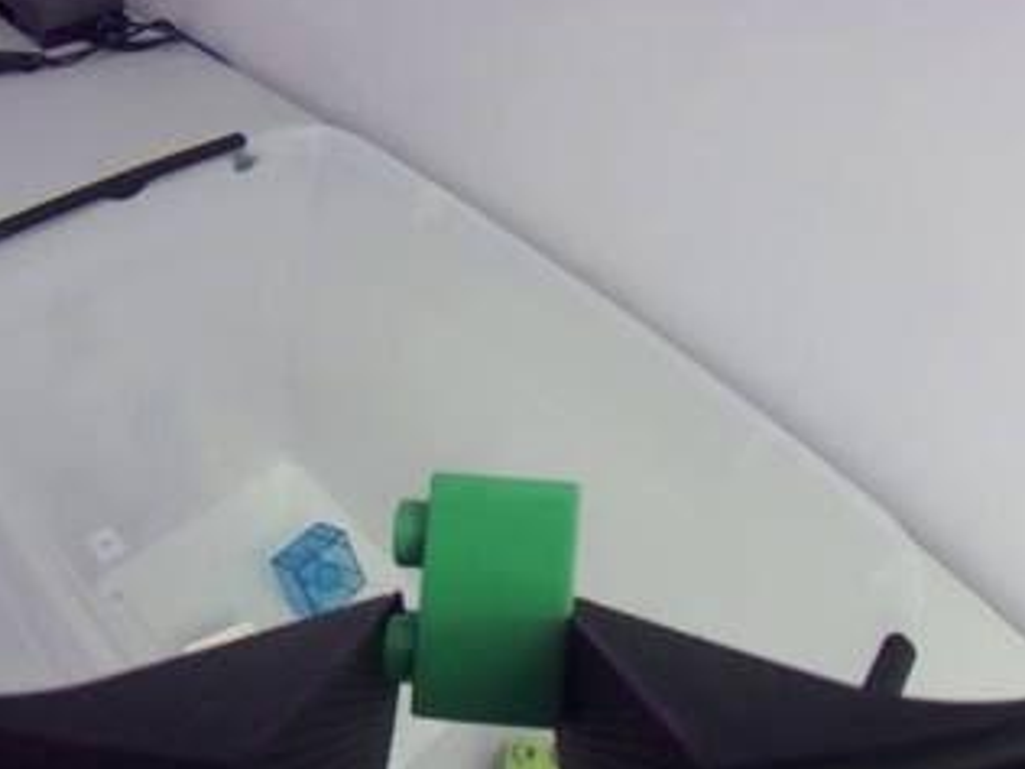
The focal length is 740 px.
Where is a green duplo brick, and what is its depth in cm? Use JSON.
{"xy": [497, 559], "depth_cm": 9.3}
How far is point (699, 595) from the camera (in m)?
0.244
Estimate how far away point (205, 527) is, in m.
0.345
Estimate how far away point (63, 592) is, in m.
0.132
